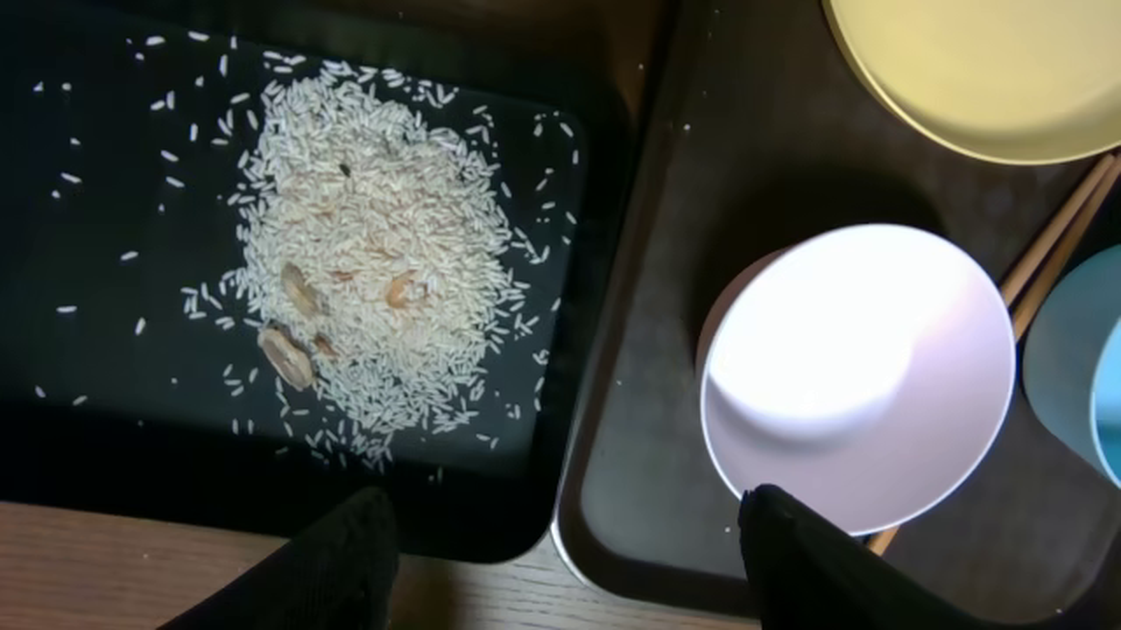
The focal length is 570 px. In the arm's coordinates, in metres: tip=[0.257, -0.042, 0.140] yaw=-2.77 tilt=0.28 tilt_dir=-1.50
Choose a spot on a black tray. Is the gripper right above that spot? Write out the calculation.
Black tray: pixel (137, 454)
Going straight down, the gripper lands at: (532, 330)
Offset right in the image ≈ -0.166 m
Offset up in the image ≈ -0.051 m
Image right, in the arm's axes = (cos(yaw), sin(yaw)) = (cos(-2.77), sin(-2.77)) = (-0.932, -0.363)
Image up, in the arm's axes = (-sin(yaw), cos(yaw)) = (0.363, -0.932)
Move = offset right × image right + offset up × image up = -0.166 × (-0.932, -0.363) + (-0.051) × (0.363, -0.932) = (0.136, 0.108) m
Goal = tip + move = (0.257, -0.042) + (0.136, 0.108) = (0.393, 0.066) m
Distance to move = √(0.136² + 0.108²) = 0.174 m
Lined up (within 0.02 m)? 0.174 ≥ 0.02, so no
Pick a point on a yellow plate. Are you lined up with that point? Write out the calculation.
Yellow plate: pixel (994, 70)
Going straight down, the gripper lands at: (532, 330)
Offset right in the image ≈ 0.188 m
Offset up in the image ≈ 0.110 m
Image right, in the arm's axes = (cos(yaw), sin(yaw)) = (cos(-2.77), sin(-2.77)) = (-0.932, -0.363)
Image up, in the arm's axes = (-sin(yaw), cos(yaw)) = (0.363, -0.932)
Move = offset right × image right + offset up × image up = 0.188 × (-0.932, -0.363) + 0.110 × (0.363, -0.932) = (-0.135, -0.171) m
Goal = tip + move = (0.257, -0.042) + (-0.135, -0.171) = (0.122, -0.213) m
Distance to move = √((-0.135)² + (-0.171)²) = 0.218 m
Lined up (within 0.02 m)? 0.218 ≥ 0.02, so no
